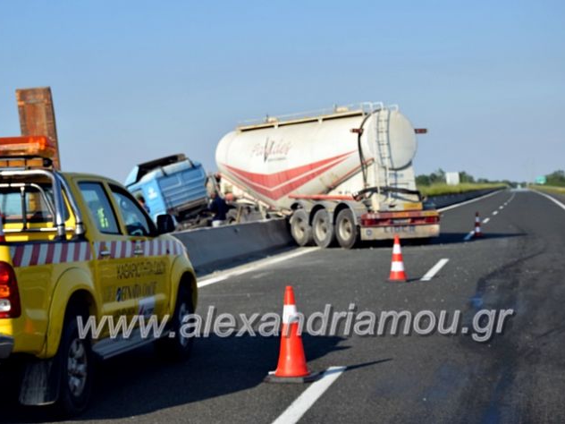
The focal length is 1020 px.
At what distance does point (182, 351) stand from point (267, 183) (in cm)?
2037

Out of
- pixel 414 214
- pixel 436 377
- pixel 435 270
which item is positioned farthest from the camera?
pixel 414 214

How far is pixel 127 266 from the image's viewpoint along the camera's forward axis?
8.56 meters

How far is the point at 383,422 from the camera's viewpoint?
699cm

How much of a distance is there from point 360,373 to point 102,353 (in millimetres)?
2287

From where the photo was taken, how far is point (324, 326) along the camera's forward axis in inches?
465

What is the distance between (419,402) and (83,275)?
267cm

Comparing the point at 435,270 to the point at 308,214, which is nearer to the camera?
the point at 435,270

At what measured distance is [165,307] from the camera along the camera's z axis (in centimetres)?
946

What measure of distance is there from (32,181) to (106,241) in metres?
0.76

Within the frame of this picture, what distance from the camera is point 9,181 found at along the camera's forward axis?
794 centimetres

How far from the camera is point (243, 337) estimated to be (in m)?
11.1

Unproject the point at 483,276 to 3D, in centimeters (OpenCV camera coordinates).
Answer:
(327, 106, 1661)

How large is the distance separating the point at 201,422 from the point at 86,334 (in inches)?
45.1

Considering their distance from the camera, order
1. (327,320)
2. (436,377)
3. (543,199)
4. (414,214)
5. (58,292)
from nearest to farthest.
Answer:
(58,292), (436,377), (327,320), (414,214), (543,199)

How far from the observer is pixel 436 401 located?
300 inches

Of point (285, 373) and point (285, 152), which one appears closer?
point (285, 373)

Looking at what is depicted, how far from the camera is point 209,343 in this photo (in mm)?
10887

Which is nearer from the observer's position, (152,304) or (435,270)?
(152,304)

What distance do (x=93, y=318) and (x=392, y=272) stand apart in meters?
9.42

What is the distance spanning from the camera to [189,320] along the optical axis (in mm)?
10191

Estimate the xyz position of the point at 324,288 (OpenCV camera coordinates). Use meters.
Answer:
(0.65, 1.19, 15.87)

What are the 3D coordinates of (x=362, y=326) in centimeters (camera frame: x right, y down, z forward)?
(91, 131, 1159)
